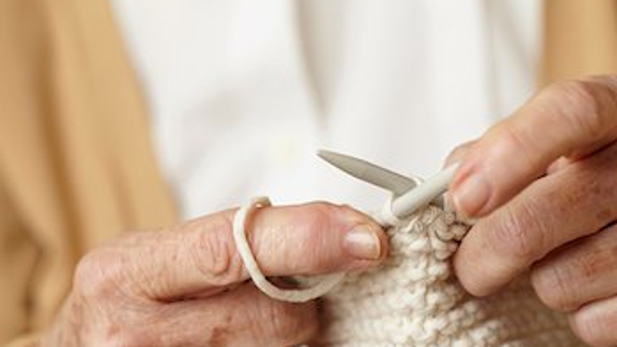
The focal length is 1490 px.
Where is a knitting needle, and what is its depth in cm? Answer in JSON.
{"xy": [368, 172], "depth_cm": 41.5}
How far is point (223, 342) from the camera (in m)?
0.45
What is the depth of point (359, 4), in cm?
57.1
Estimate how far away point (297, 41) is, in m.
0.56
